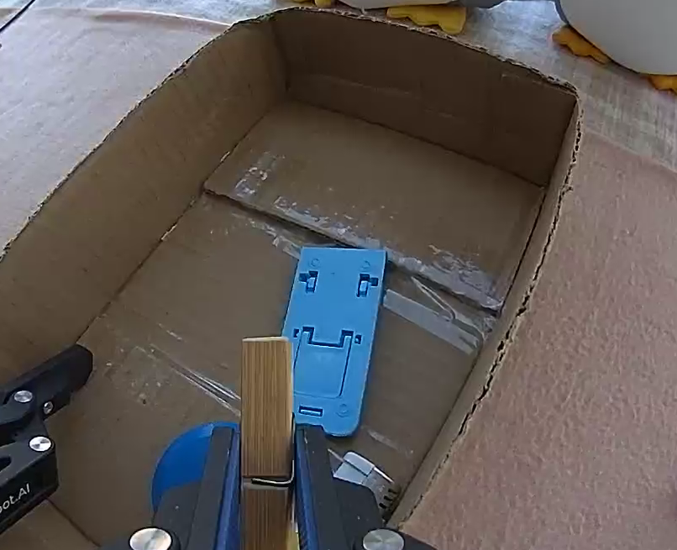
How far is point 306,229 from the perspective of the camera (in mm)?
236

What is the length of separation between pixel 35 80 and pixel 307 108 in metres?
0.24

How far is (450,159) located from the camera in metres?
0.26

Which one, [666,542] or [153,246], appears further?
[153,246]

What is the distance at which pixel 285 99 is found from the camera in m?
0.29

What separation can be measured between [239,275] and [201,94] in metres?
0.09

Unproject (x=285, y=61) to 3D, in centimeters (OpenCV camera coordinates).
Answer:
(-2.7, -11.8, 26.9)

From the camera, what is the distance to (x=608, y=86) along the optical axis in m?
0.29

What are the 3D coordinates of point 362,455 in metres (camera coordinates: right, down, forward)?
(0.010, 0.066, 0.183)

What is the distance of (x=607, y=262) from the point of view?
22.5 cm

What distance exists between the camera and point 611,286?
21.8 centimetres

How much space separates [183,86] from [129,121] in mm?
34

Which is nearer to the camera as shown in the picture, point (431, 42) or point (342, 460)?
point (342, 460)

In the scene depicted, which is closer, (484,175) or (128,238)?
(128,238)

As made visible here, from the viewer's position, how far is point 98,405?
0.648ft

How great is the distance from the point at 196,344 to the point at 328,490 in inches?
5.24

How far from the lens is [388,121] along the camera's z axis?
0.27m
